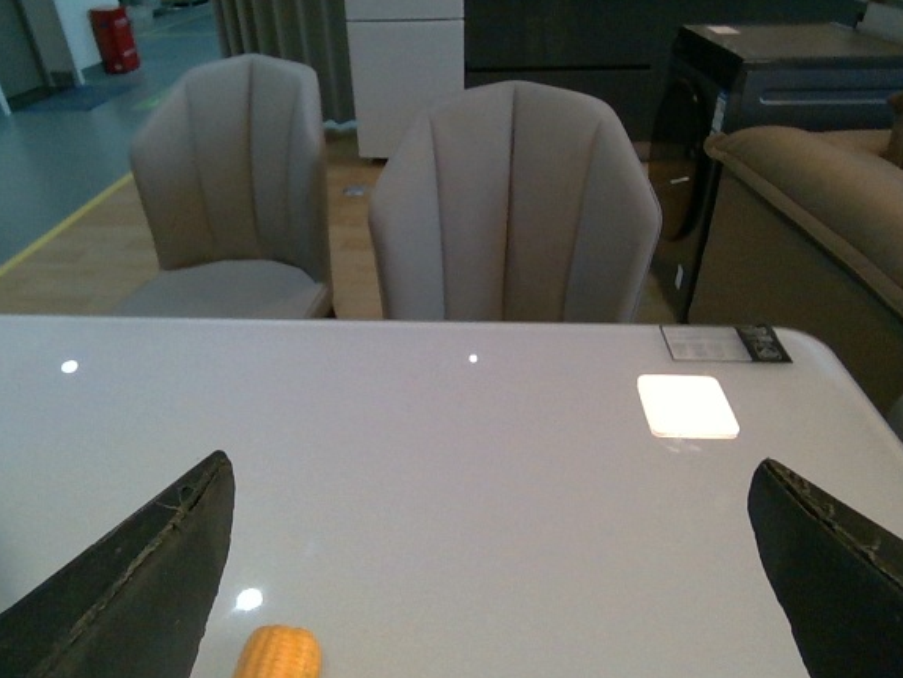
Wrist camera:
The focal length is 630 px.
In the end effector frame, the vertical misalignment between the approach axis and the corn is 29.0 cm down.
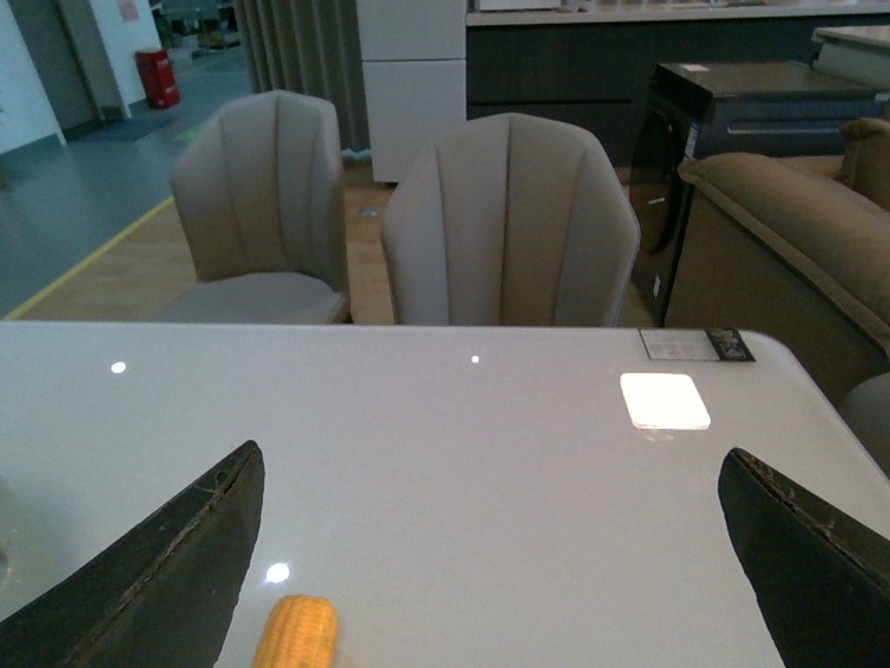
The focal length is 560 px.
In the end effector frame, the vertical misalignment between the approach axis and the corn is 28.9 cm down.
